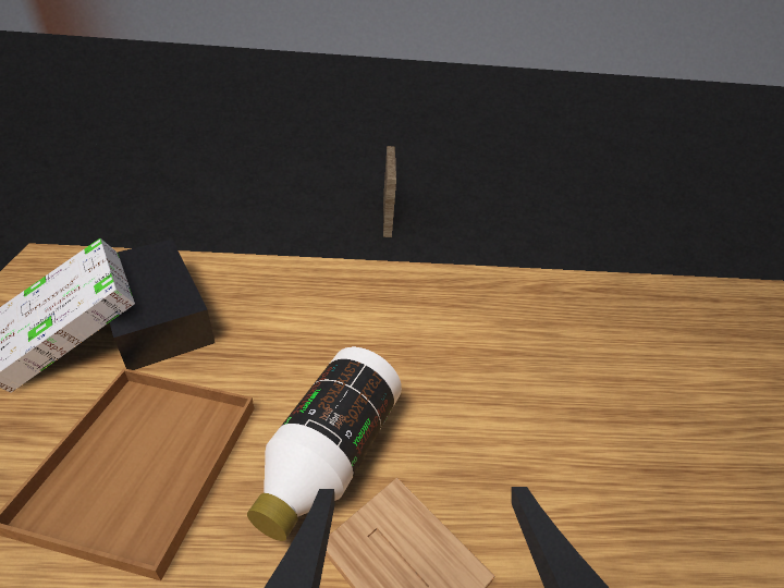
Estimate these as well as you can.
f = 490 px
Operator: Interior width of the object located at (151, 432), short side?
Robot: 11.3cm
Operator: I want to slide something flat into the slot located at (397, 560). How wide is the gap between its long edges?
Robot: 0.9cm
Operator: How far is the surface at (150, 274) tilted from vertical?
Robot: 90°
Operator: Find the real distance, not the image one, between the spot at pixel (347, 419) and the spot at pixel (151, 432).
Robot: 16.8cm
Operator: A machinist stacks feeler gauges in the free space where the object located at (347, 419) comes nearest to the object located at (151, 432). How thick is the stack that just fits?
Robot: 3.9cm
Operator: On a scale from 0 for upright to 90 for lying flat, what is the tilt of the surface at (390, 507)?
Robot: 90°
